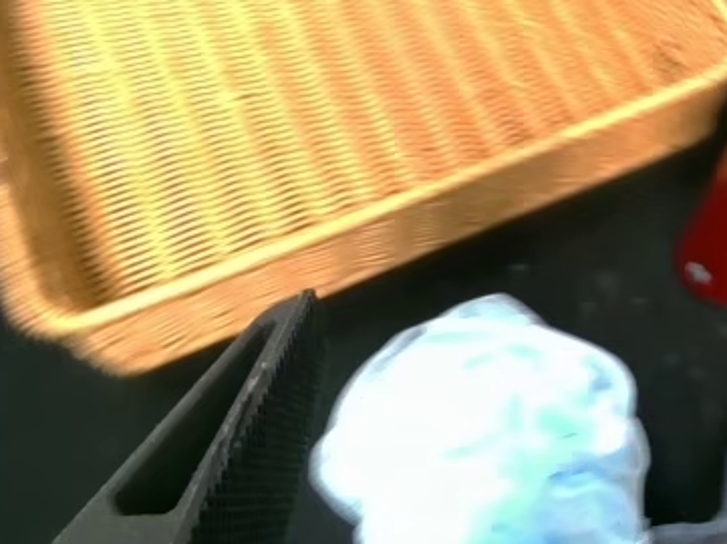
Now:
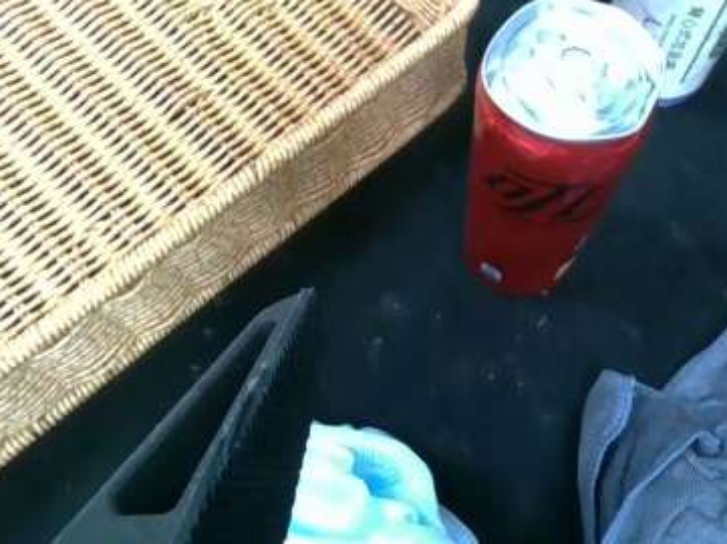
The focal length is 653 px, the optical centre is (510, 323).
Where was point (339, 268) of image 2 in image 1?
[572, 242]
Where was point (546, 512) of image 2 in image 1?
[691, 481]
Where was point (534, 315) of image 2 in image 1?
[719, 322]
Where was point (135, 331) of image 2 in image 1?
[419, 240]
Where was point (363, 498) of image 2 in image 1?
[586, 382]
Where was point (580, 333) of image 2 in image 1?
out of view
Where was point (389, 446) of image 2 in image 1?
[605, 360]
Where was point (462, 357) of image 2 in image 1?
[652, 336]
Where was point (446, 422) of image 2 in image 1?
hidden
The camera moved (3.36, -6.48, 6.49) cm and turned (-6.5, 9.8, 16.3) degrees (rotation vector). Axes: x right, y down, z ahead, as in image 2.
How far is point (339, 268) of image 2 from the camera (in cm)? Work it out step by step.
Same point in image 1: (572, 242)
Lens distortion: small
Corrected for the turn = (572, 242) rotated by (6.5, -9.8, -16.3) degrees = (425, 167)
Parallax in y = 167 - 268 = -101 px
Pixels from centre = 167 - 323 = -156 px
Depth = (focal length · move down - pixels from centre · move ahead) / parallax = (653 · (-6.48) - (-156) · 6.49) / (-101) = (-4231.44 - (-1012.44)) / (-101) = -3219 / (-101) = 31.9 cm
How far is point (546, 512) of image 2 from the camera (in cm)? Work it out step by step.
Same point in image 1: (691, 481)
Lens distortion: small
Corrected for the turn = (691, 481) rotated by (6.5, -9.8, -16.3) degrees = (599, 363)
Parallax in y = 363 - 512 = -149 px
Pixels from centre = 363 - 323 = 40 px
Depth = (focal length · move down - pixels from centre · move ahead) / parallax = (653 · (-6.48) - 40 · 6.49) / (-149) = (-4231.44 - 259.6) / (-149) = -4491.04 / (-149) = 30.1 cm
